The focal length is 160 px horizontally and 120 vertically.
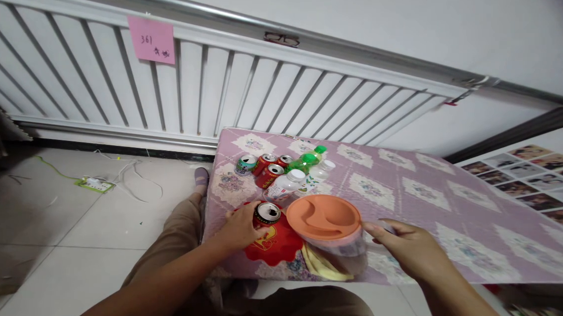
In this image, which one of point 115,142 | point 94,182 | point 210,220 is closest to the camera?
point 210,220

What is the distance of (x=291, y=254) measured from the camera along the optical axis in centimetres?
38.0

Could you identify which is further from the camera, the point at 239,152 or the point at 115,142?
the point at 115,142

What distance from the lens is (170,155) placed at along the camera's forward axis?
99.9 centimetres

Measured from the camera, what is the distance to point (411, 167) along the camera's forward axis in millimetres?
1155

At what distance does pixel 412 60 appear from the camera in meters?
0.79

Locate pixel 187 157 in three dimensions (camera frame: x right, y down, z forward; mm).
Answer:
(-725, -10, 1073)

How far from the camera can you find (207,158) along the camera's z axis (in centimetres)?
127.5

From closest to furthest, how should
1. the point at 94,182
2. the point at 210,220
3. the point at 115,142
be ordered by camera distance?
the point at 210,220 < the point at 94,182 < the point at 115,142

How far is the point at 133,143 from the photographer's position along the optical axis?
0.80 meters

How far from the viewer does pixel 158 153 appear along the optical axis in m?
0.95

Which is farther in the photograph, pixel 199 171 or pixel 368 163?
pixel 368 163

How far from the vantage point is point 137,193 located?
0.72 metres

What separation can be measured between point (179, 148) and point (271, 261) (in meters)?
0.97

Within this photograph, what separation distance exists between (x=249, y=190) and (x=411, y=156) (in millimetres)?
1230

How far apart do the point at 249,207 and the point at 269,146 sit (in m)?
0.50

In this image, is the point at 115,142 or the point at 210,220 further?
the point at 115,142

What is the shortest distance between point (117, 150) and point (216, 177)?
103.8 cm

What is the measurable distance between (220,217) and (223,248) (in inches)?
5.46

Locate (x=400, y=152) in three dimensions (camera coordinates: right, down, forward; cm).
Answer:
(75.7, -4.8, 133.9)

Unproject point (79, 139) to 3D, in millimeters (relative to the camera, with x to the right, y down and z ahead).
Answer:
(-1239, -165, 660)

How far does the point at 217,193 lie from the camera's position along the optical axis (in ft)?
1.50

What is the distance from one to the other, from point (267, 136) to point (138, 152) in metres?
0.97
